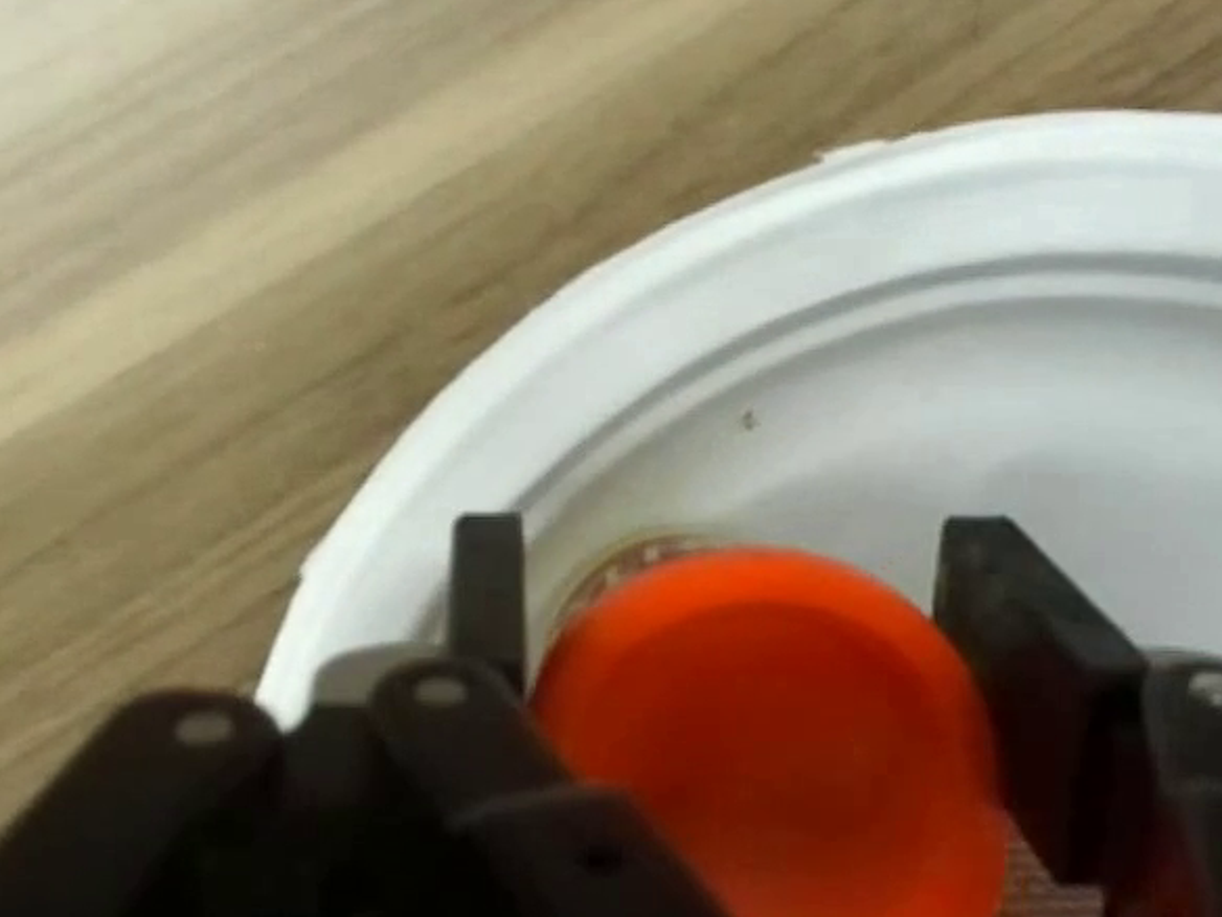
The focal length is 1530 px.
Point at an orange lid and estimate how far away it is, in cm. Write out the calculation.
Position in the image: (754, 689)
Edges: (624, 580), (992, 915)
Size in pixels = sqrt((992 - 624)**2 + (915 - 580)**2) = 498 px
True size ~ 4.9 cm
Depth = focal length * true size / size in pixels = 1530 * 4.9 / 498 = 15.1 cm
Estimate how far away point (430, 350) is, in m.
0.20
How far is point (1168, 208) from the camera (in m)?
0.17
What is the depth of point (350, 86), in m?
0.20
